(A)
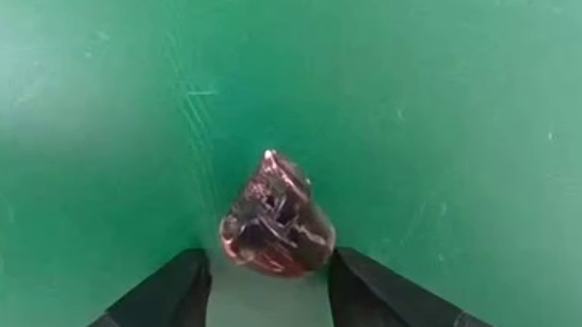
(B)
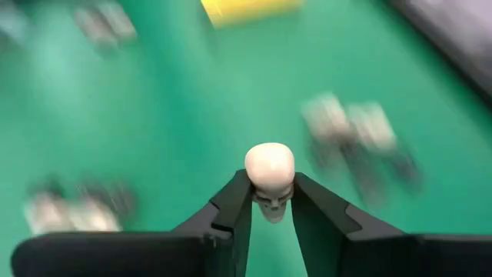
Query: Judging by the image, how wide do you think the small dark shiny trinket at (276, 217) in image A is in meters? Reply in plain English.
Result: Just about 0.022 meters.
